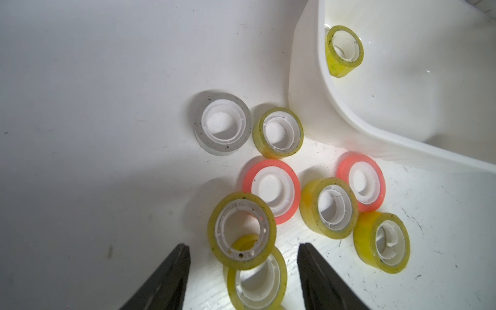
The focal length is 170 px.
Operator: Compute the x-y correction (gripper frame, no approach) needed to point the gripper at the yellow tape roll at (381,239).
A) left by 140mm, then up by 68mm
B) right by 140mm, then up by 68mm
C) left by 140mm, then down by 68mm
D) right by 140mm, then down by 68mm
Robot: D
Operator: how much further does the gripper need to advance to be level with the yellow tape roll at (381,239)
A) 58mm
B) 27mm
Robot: A
